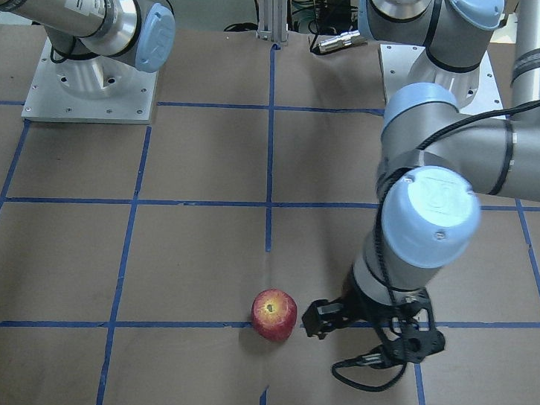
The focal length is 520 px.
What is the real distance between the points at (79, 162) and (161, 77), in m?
0.266
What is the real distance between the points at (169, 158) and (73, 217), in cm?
21.1
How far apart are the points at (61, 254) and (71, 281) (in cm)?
6.0
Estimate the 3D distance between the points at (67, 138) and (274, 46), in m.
0.491
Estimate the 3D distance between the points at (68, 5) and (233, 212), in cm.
41.0
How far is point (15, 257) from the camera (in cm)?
89.9
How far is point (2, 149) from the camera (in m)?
1.007
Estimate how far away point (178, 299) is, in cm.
86.9
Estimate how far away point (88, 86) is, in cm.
103.9
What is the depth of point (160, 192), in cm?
97.9
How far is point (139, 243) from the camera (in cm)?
91.9
